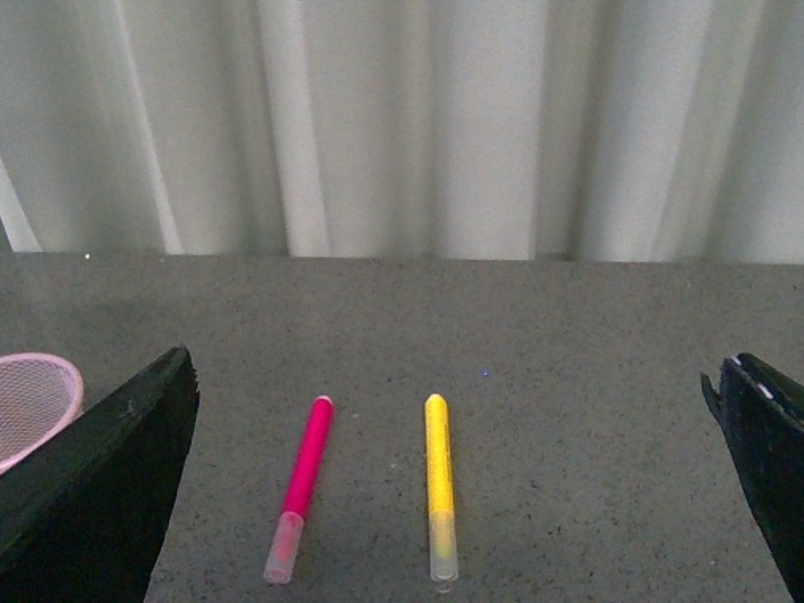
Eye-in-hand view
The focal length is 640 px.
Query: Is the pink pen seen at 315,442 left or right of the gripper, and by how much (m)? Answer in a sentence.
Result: Measured left/right from the fingertips, the pink pen seen at 315,442 sits 0.062 m to the left.
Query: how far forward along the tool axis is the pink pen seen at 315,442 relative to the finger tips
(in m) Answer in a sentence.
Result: Along the tool axis, the pink pen seen at 315,442 sits beyond the tool tip by 0.222 m.
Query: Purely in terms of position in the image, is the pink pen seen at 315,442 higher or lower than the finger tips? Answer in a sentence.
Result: In the image, the pink pen seen at 315,442 appears lower than the finger tips.
